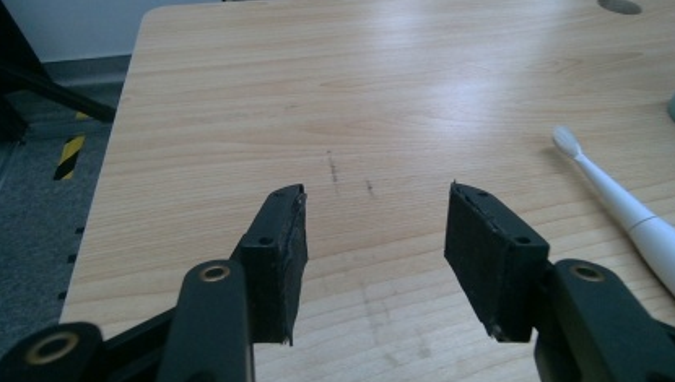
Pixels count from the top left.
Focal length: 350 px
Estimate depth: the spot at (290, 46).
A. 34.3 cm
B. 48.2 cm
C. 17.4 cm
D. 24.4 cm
A
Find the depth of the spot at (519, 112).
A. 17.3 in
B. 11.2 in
B
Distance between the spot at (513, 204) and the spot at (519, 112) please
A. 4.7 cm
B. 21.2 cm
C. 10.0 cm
C
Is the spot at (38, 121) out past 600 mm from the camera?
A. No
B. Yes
B
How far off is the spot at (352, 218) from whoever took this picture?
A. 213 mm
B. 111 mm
A
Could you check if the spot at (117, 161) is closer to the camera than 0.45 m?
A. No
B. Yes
B
